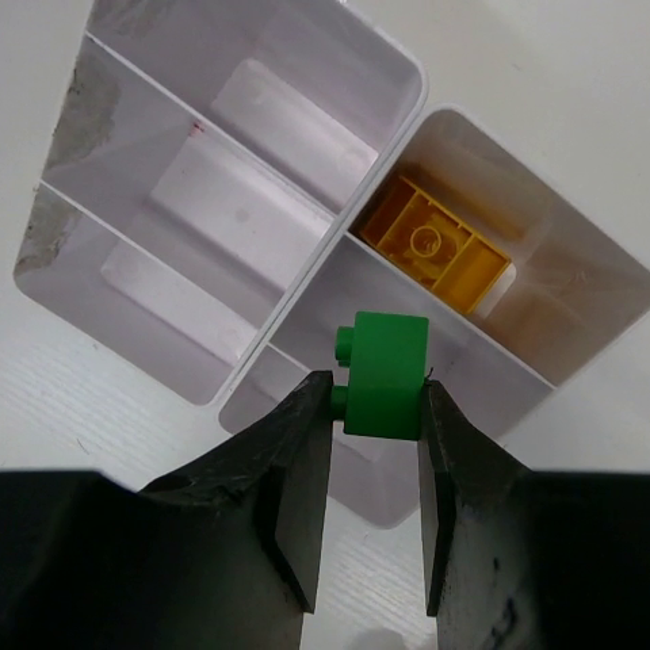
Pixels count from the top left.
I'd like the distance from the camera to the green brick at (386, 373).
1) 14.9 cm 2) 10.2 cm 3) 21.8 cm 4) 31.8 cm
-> 1) 14.9 cm
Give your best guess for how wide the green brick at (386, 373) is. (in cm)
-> 2.1 cm
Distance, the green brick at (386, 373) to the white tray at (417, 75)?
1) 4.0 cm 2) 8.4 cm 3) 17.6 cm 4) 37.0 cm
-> 2) 8.4 cm
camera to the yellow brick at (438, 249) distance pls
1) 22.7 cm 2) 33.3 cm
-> 1) 22.7 cm
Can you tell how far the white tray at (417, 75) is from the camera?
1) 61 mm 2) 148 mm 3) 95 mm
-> 2) 148 mm
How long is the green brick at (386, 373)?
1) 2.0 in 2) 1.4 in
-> 2) 1.4 in
